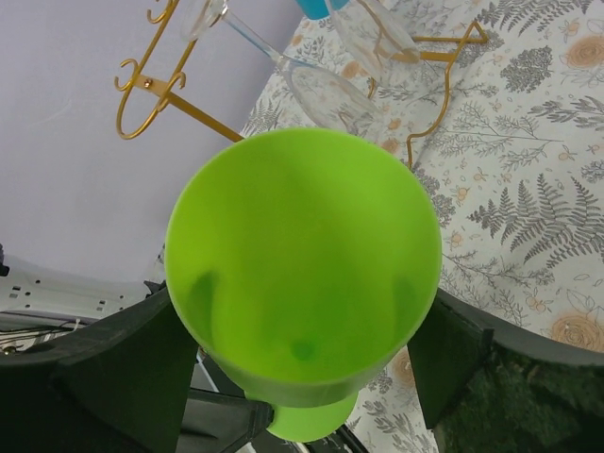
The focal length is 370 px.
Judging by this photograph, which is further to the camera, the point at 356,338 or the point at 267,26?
the point at 267,26

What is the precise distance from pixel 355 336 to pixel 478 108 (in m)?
0.43

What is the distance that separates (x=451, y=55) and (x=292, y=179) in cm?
49.6

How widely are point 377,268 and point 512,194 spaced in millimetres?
343

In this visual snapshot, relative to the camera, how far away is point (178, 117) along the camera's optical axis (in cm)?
82.0

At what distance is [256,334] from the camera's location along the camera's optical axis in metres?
0.17

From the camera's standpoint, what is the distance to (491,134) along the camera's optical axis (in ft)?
1.49

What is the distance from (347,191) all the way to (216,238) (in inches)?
2.02

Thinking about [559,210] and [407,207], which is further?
[559,210]

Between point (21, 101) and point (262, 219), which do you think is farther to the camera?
point (21, 101)

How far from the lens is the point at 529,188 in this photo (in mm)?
406

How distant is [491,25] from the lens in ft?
1.65

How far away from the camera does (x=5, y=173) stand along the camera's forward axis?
0.68 m

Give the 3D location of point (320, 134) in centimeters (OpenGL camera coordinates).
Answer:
(0.5, 3.3, -12.5)

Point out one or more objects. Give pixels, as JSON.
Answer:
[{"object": "green wine glass", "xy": [302, 274]}]

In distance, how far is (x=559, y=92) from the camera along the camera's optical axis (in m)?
0.42

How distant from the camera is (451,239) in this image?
1.471ft

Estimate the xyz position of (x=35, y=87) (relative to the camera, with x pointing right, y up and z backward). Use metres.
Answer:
(-0.487, 0.259, -0.658)
